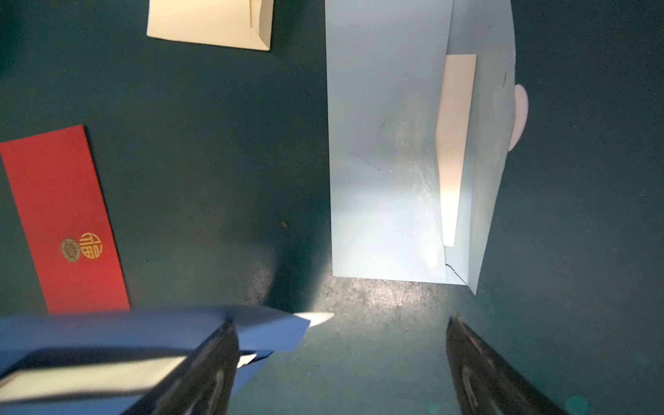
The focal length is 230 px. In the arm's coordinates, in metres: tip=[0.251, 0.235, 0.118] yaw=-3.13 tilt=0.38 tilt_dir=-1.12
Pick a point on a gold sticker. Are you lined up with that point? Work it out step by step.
Gold sticker: at (88, 241)
Where the gripper would land: (359, 252)
Error right in the picture ≈ -0.283 m
Error up in the picture ≈ -0.006 m, after correcting for the viewing angle (in raw pixels, the point is above the landing spot)
Picture right, in the arm's axes = (cos(yaw), sin(yaw)) = (cos(-3.13), sin(-3.13)) = (-1.000, -0.012)
Picture up, in the arm's axes = (-sin(yaw), cos(yaw)) = (0.012, -1.000)
Move = error right × picture right + error up × picture up = -0.283 × (-1.000, -0.012) + (-0.006) × (0.012, -1.000) = (0.283, 0.009) m
Target = tip + move = (0.251, 0.235) + (0.283, 0.009) = (0.534, 0.244) m
Distance to move = √(0.283² + 0.009²) = 0.283 m
Lined up (within 0.02 m)? 0.283 ≥ 0.02, so no
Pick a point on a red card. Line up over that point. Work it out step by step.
Red card: at (67, 206)
Where the gripper would land: (359, 252)
Error right in the picture ≈ -0.303 m
Error up in the picture ≈ 0.029 m
Picture right, in the arm's axes = (cos(yaw), sin(yaw)) = (cos(-3.13), sin(-3.13)) = (-1.000, -0.012)
Picture up, in the arm's axes = (-sin(yaw), cos(yaw)) = (0.012, -1.000)
Move = error right × picture right + error up × picture up = -0.303 × (-1.000, -0.012) + 0.029 × (0.012, -1.000) = (0.303, -0.025) m
Target = tip + move = (0.251, 0.235) + (0.303, -0.025) = (0.554, 0.210) m
Distance to move = √(0.303² + (-0.025)²) = 0.304 m
Already lined up (within 0.02 m)? 0.304 ≥ 0.02, so no
